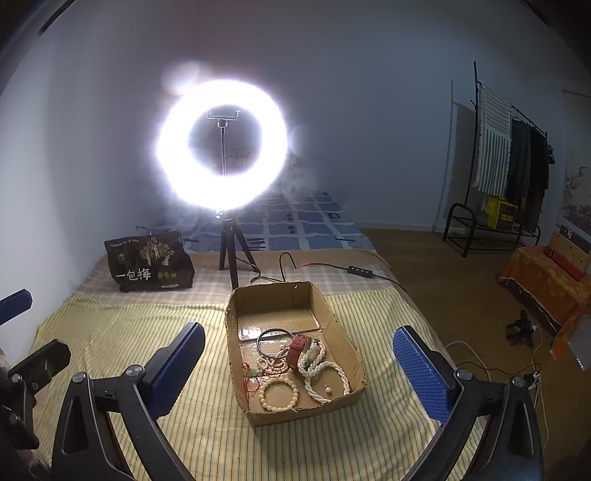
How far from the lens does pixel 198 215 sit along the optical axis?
3.602 feet

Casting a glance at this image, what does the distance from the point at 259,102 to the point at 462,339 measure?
44.73 inches

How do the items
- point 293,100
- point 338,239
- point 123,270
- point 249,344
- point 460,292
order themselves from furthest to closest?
1. point 293,100
2. point 460,292
3. point 338,239
4. point 123,270
5. point 249,344

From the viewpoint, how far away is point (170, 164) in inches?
16.00

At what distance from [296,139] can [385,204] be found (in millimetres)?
930

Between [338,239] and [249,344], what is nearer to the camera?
[249,344]

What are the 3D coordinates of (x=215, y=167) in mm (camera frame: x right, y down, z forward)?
(-177, -194, 441)

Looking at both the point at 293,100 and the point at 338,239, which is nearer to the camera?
the point at 338,239

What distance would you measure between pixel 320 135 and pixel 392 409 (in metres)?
1.71

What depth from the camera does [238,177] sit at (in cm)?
45.6

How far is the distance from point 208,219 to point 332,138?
1133mm

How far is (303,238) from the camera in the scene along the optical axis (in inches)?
33.87

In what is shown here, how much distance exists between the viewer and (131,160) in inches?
28.60

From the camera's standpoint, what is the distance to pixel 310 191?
1710 mm

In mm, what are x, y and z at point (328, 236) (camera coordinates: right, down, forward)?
(122, -79, 885)

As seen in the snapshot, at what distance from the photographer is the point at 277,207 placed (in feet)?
4.08

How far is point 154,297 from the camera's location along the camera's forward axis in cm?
48.3
